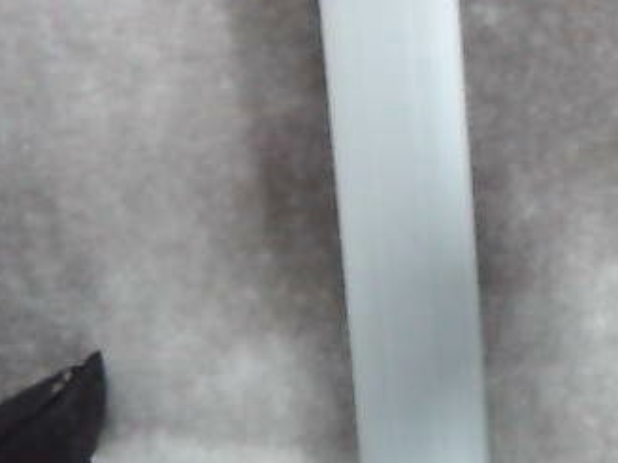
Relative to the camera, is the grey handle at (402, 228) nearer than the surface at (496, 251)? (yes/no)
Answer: Yes.
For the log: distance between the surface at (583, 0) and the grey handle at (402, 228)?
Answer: 5.1 cm.
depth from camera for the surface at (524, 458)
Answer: 13.3 cm.
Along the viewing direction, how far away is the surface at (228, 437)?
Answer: 13.9 cm.
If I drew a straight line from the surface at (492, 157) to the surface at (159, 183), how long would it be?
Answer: 5.3 cm.
